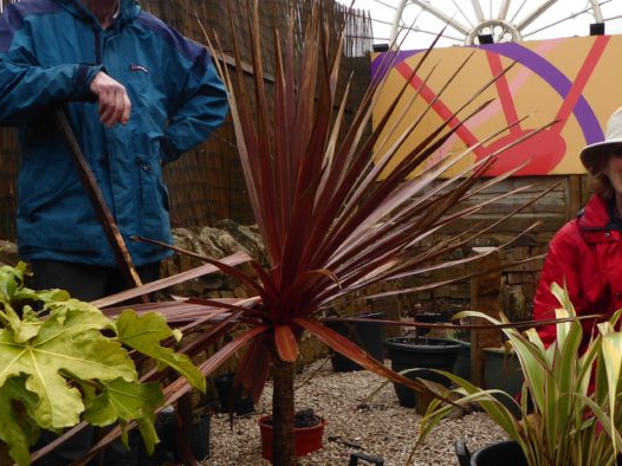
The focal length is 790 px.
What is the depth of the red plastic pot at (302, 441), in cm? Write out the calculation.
Opposite edges: (259, 439), (324, 439)
Physical span ≈ 23.8 cm
Apparent span = 324 − 259 = 65 px
Depth = focal length × physical span / apparent span = 790 × 23.8 / 65 = 289.3 cm
